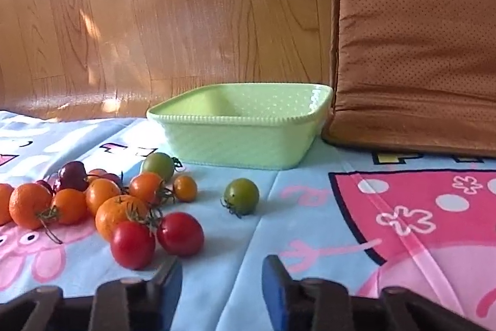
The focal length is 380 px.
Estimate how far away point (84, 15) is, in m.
0.571
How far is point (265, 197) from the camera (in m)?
0.305
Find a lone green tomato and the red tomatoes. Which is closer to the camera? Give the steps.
Lone green tomato: at (241, 195), depth ≈ 27.4 cm
Red tomatoes: at (133, 245), depth ≈ 22.8 cm
Compare the depths: 22.8 < 27.4
Answer: red tomatoes
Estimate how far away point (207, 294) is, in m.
0.209
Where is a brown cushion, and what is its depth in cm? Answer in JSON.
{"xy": [454, 50], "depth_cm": 41.2}
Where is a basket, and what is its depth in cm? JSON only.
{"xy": [244, 143], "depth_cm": 34.2}
